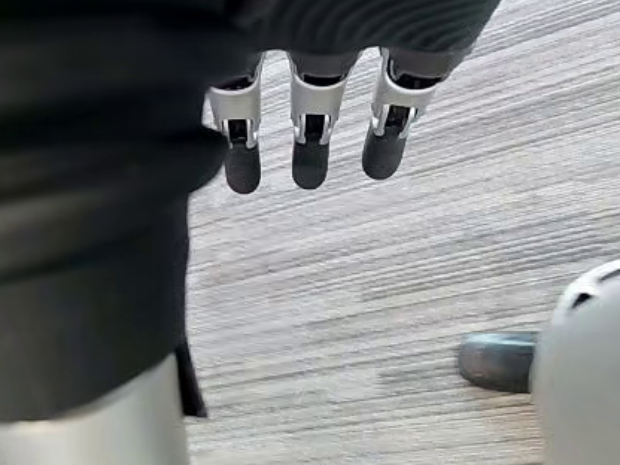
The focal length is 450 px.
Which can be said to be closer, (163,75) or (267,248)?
(163,75)

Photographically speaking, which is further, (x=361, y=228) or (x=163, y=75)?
(x=361, y=228)

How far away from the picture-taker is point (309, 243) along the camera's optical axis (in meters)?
0.635

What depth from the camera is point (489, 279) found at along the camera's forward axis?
0.558 m

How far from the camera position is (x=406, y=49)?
8.8cm

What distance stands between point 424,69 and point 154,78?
77mm

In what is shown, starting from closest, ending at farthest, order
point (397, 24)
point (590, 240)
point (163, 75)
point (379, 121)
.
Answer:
point (163, 75), point (397, 24), point (379, 121), point (590, 240)

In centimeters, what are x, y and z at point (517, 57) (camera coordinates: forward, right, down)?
(59.3, 27.0, -22.9)

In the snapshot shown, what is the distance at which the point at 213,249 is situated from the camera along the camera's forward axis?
0.682 metres

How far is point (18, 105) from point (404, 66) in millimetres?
87

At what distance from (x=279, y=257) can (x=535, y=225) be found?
0.328 metres

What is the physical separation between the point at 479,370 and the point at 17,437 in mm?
543

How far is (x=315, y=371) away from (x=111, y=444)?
1.846 ft

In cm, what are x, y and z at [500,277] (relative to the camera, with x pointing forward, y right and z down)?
(55.5, 22.5, 5.3)

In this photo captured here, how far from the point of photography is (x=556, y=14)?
589mm

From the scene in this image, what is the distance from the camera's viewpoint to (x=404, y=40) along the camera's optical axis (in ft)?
0.272

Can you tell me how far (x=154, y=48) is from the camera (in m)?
0.046

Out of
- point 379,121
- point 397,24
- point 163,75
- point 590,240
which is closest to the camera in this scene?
point 163,75

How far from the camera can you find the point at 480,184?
0.579 metres

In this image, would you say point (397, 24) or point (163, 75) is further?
point (397, 24)

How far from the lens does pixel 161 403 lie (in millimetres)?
67

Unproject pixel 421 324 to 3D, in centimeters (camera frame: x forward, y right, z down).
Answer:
(57.3, 13.6, 11.3)
